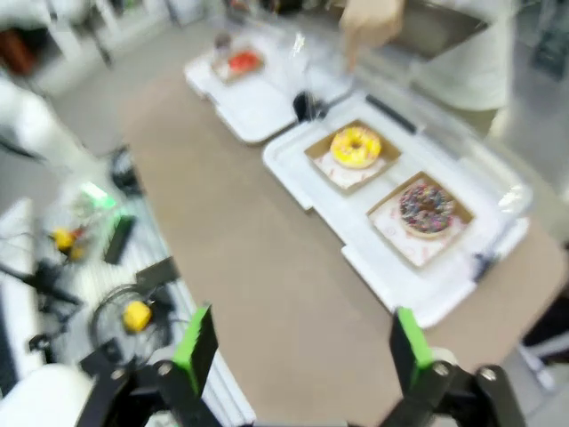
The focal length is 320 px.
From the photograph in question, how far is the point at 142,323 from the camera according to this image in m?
0.657

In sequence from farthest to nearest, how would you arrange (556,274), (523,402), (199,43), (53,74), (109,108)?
(53,74), (199,43), (109,108), (523,402), (556,274)

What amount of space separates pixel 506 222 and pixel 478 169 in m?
0.076

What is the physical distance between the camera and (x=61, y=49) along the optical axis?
286.9cm

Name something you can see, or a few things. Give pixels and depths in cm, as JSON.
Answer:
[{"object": "yellow donut", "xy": [355, 147], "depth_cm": 60.5}]

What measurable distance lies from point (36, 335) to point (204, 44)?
2.906m

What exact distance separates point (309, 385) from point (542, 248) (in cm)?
46.8

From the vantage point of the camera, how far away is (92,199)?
33.83 inches

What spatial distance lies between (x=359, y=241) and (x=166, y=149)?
0.519 meters

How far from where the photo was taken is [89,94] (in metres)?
2.836

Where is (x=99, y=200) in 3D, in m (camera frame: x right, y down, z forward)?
(-0.571, -0.060, 0.876)

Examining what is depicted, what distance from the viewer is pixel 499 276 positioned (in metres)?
0.447

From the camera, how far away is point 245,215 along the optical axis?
1.973 ft

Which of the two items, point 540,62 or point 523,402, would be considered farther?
point 540,62

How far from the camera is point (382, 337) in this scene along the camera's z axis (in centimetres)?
44.7

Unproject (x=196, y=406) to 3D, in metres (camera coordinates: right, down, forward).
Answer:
(-0.025, 0.052, 0.077)

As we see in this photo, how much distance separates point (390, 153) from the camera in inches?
22.75
